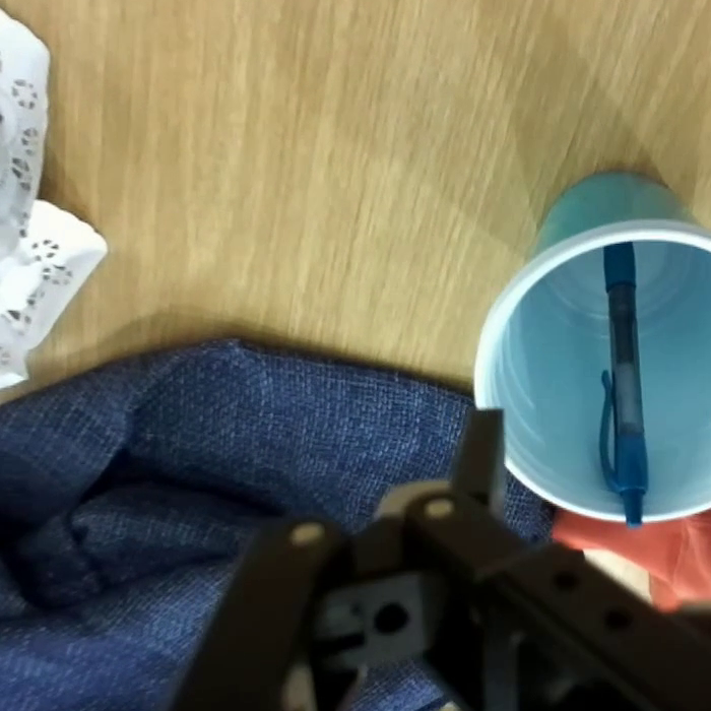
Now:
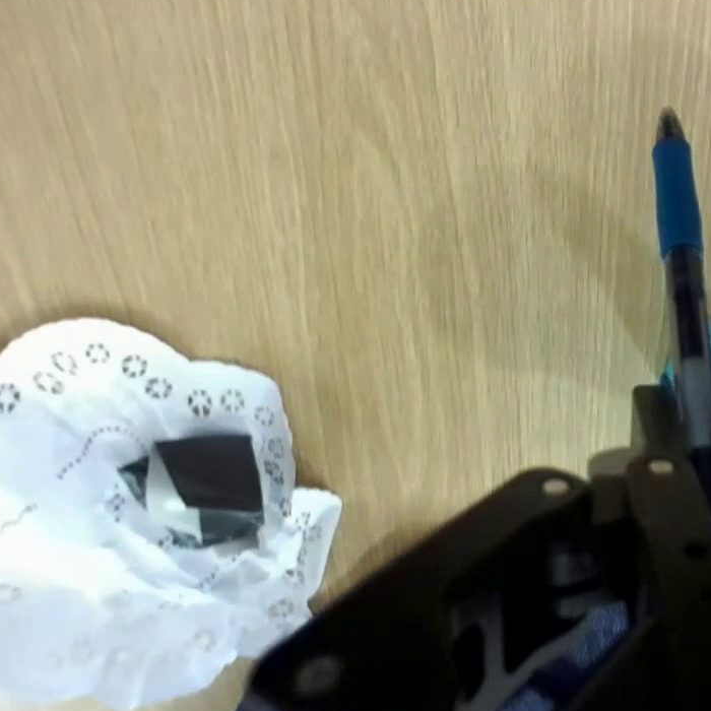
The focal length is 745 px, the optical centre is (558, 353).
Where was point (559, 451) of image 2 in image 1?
[398, 272]
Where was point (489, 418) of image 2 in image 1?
[321, 201]
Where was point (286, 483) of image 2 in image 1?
[32, 192]
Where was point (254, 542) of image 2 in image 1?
out of view
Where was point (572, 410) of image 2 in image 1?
[427, 226]
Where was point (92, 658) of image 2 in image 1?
out of view
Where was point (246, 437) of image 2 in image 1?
out of view
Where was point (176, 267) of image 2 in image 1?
out of view
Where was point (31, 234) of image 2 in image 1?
out of view
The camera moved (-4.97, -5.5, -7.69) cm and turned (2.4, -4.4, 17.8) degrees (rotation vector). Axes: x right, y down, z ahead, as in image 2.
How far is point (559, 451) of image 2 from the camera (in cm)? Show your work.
In image 1: (398, 272)
Lens distortion: small
With the camera's turn undone = (398, 272) rotated by (-2.4, 4.4, -17.8) degrees = (444, 347)
Shift in x = 444 - 559 = -115 px
Pixels from centre = 444 - 558 = -114 px
Depth = (focal length * move right - pixels from centre * move ahead) / shift = (745 * (-4.97) - (-114) * (-7.69)) / (-115) = (-3702.65 - 876.66) / (-115) = -4579.31 / (-115) = 39.8 cm
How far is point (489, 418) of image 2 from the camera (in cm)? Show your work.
In image 1: (321, 201)
Lens distortion: small
With the camera's turn undone = (321, 201) rotated by (-2.4, 4.4, -17.8) degrees = (354, 304)
Shift in x = 354 - 489 = -135 px
Pixels from centre = 354 - 558 = -204 px
Depth = (focal length * move right - pixels from centre * move ahead) / shift = (745 * (-4.97) - (-204) * (-7.69)) / (-135) = (-3702.65 - 1568.76) / (-135) = -5271.41 / (-135) = 39.0 cm
